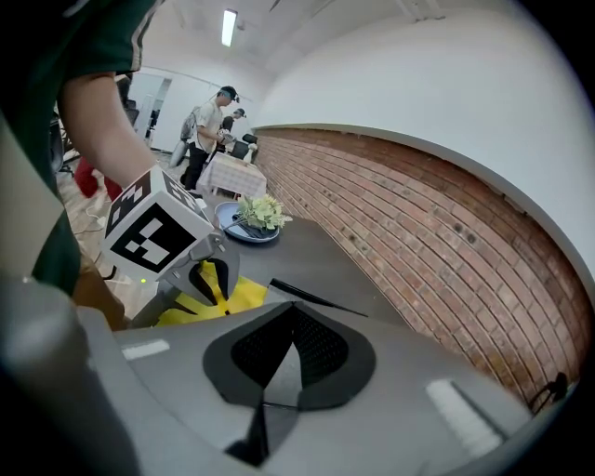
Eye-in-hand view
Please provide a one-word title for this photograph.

Robotics

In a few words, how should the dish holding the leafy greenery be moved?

Keep it level and steady.

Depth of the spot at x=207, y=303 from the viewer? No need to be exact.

About 7 inches.

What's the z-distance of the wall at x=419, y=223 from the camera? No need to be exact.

The camera is 20 inches from the wall at x=419, y=223.

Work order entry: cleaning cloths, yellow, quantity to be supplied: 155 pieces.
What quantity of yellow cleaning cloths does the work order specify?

The work order specifies 155 pieces.

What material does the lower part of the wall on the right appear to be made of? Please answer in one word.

Brick

